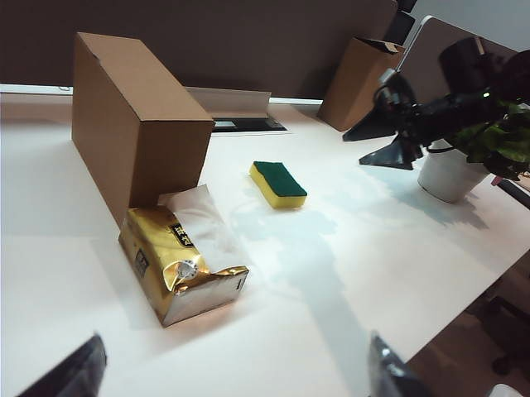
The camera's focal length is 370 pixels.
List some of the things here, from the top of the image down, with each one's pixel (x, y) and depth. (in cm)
1. brown cardboard box: [349, 98], 105.2 cm
2. brown cardboard box: [140, 135], 40.3 cm
3. white plant pot: [447, 176], 91.5 cm
4. yellow green sponge: [275, 182], 68.0 cm
5. gold tissue pack: [174, 276], 39.9 cm

